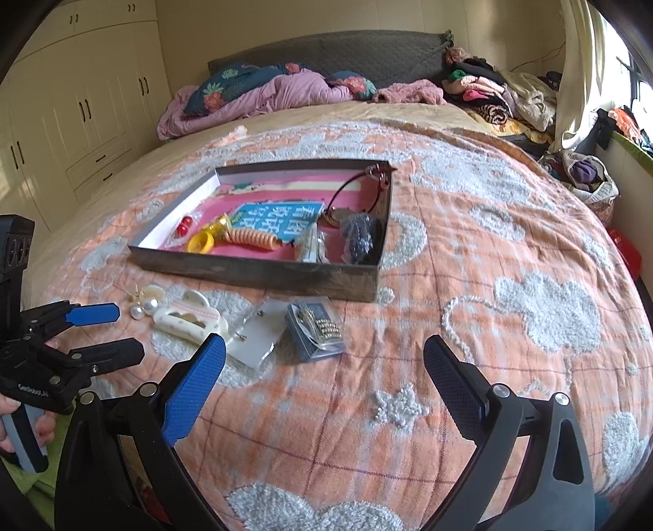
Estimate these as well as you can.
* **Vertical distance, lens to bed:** 162 millimeters.
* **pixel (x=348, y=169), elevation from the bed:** 16 millimeters.
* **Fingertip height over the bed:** 47 millimeters.
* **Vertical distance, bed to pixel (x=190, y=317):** 18 millimeters.
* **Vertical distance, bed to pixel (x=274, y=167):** 25 millimeters.
